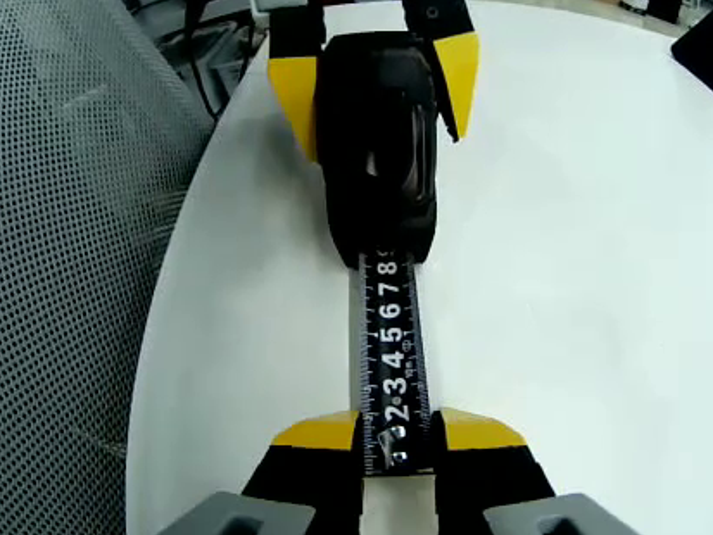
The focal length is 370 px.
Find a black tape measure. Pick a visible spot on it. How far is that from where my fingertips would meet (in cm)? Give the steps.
Where the fingertips would meet: at (399, 409), depth: about 12.5 cm
Black tape measure: at (396, 413), depth: about 11.6 cm
Ahead = object depth - fingertip depth = 11.6 - 12.5 = -0.9 cm
Right of the fingertips: about -0.1 cm
Down from the fingertips: about -0.3 cm
Total distance = sqrt(ahead^2 + right^2 + down^2) = sqrt((-0.9)^2 + (-0.1)^2 + (-0.3)^2) = 1.0 cm
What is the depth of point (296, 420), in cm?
12.4
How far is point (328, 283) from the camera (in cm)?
16.0
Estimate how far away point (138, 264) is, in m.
0.18
